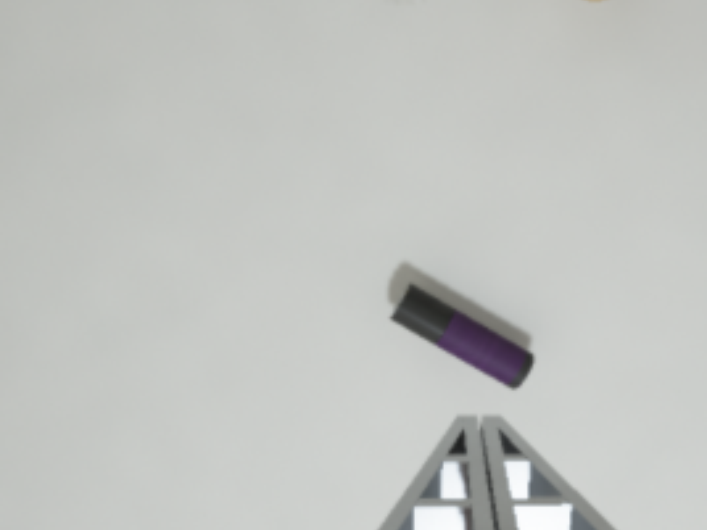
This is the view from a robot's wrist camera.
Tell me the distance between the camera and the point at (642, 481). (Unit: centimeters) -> I'd estimate 25.8 cm.
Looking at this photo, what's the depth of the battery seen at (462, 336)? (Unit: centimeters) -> Around 23.9 cm.
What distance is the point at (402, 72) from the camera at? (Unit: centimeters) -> Its depth is about 23.6 cm.
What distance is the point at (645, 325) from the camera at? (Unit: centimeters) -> Around 24.5 cm.
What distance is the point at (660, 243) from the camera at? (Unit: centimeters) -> It's 23.7 cm away.
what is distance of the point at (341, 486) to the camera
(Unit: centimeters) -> The depth is 27.3 cm.
